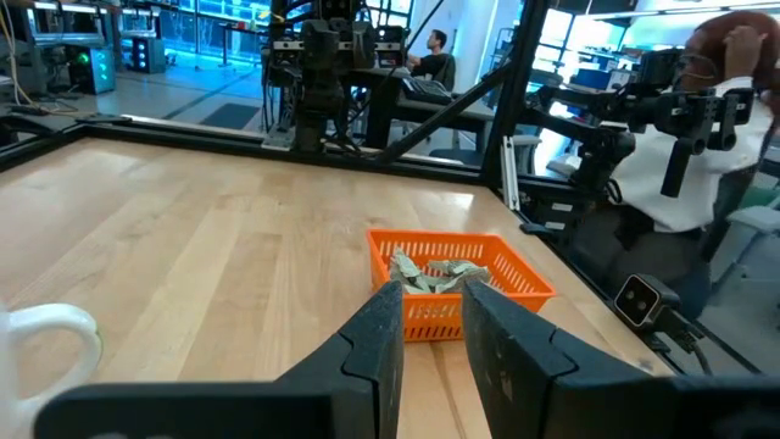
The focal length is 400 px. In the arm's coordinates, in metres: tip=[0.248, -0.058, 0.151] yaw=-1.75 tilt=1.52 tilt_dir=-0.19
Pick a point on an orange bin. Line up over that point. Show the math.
Orange bin: at (432, 310)
Where the gripper would land: below the image
Gap right in the image ≈ 0.044 m
Gap up in the image ≈ 0.170 m
Image right, in the arm's axes = (cos(yaw), sin(yaw)) = (cos(-1.75), sin(-1.75)) = (-0.178, -0.984)
Image up, in the arm's axes = (-sin(yaw), cos(yaw)) = (0.984, -0.178)
Move = gap right × image right + gap up × image up = 0.044 × (-0.178, -0.984) + 0.170 × (0.984, -0.178) = (0.159, -0.074) m
Goal = tip + move = (0.248, -0.058) + (0.159, -0.074) = (0.407, -0.132) m
Distance to move = √(0.159² + (-0.074)²) = 0.175 m
Already lined up (within 0.02 m)? 0.175 ≥ 0.02, so no
